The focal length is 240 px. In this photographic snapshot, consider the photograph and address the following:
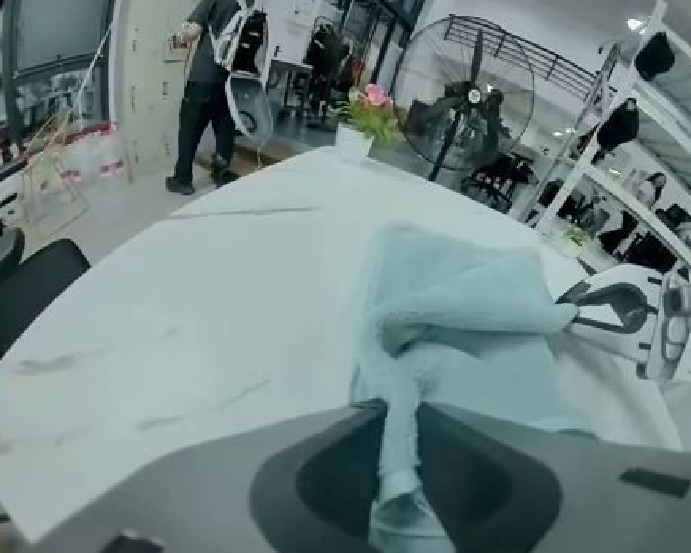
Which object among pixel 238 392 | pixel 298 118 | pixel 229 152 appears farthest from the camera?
pixel 298 118

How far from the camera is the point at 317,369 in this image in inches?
5.61

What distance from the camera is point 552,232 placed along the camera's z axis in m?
0.928

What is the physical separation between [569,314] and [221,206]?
38.5 cm

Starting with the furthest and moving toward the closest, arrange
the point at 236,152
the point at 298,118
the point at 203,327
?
the point at 298,118 > the point at 236,152 > the point at 203,327

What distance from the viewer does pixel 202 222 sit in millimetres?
232

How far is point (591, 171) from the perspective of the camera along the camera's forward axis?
693 mm

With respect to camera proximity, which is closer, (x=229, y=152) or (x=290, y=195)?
(x=290, y=195)

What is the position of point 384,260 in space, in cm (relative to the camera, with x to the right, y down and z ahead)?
(3.8, -1.6, 23.7)

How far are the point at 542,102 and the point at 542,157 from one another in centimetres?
504.3

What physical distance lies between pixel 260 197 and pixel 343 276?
16.2 cm

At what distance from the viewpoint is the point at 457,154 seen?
116.0 centimetres

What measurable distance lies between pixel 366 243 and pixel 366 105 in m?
0.326

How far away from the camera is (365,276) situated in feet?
0.717

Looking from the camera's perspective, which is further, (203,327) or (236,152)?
(236,152)

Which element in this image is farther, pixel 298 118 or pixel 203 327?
pixel 298 118

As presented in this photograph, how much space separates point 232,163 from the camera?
2.011m

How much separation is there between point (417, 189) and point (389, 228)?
0.219m

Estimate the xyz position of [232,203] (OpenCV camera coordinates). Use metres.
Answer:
(-0.132, -0.083, 0.269)

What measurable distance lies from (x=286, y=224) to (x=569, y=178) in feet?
4.146

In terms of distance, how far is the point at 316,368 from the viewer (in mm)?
143

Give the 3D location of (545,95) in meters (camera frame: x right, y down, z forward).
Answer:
(4.736, -4.756, 3.889)

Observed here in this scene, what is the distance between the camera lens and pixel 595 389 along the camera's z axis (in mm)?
155
